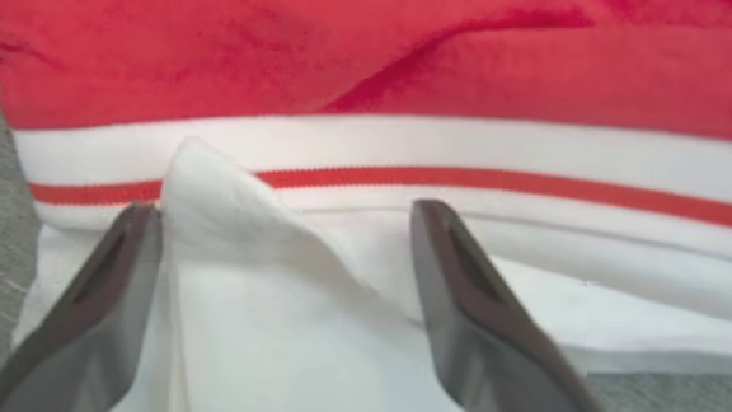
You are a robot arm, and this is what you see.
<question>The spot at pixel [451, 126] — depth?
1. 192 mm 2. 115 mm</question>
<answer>2</answer>
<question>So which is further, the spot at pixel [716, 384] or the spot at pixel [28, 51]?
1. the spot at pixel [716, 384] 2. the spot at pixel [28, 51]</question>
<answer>1</answer>
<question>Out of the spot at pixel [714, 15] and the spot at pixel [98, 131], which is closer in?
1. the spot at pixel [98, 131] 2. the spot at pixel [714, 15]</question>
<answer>1</answer>
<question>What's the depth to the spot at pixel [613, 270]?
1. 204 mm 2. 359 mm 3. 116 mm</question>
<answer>3</answer>
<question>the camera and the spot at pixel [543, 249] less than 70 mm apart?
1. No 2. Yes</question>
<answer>1</answer>
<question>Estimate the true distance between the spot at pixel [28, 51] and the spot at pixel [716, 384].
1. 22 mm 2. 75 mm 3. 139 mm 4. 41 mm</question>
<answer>3</answer>
